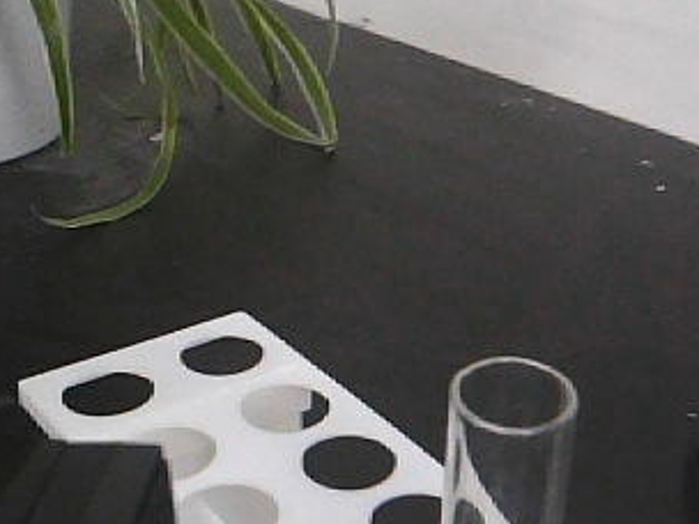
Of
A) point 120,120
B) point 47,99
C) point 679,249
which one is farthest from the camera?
point 120,120

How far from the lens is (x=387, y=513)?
0.854ft

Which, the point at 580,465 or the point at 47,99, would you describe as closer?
the point at 580,465

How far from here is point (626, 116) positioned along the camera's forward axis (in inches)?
30.63

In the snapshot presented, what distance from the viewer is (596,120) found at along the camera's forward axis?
76.9cm

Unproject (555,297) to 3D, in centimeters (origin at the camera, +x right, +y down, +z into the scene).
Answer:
(10.0, 1.7, 54.6)

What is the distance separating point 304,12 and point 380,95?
222 mm

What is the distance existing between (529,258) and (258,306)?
146mm

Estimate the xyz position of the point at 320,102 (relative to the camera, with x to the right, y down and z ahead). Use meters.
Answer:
(-0.018, -0.102, 0.720)

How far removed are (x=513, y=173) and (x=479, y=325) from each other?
188 millimetres

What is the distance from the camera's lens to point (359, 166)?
68.8 centimetres

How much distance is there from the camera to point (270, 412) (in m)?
0.298

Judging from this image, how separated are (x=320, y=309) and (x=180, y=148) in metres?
0.216

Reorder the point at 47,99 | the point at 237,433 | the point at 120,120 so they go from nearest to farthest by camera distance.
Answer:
the point at 237,433 → the point at 47,99 → the point at 120,120

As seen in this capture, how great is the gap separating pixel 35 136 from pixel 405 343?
0.975 ft

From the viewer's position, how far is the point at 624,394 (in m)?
0.473

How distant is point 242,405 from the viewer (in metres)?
0.299

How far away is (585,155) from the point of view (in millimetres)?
713

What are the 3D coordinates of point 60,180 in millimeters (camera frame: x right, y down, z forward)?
(-162, -47, 652)

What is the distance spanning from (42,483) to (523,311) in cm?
43.9

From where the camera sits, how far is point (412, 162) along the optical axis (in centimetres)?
69.8

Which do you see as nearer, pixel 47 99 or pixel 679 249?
pixel 679 249

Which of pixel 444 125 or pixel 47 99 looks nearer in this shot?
pixel 47 99
